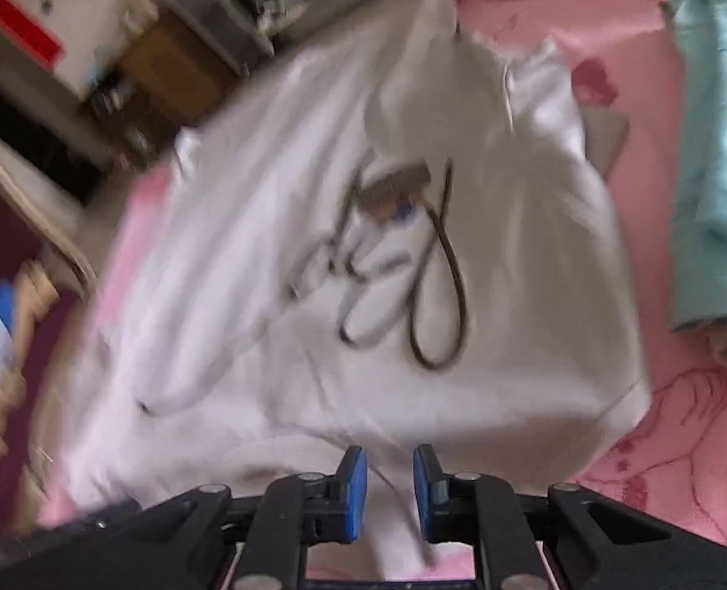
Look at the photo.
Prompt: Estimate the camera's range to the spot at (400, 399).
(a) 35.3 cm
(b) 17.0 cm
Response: b

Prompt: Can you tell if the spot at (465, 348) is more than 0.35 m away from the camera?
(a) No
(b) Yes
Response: a

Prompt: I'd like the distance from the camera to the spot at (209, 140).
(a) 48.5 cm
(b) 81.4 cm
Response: a

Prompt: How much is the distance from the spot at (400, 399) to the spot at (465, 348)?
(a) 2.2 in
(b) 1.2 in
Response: b

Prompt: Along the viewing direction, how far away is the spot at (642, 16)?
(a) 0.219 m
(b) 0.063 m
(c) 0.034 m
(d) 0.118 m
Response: a

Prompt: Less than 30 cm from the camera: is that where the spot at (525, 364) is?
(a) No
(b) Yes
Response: b

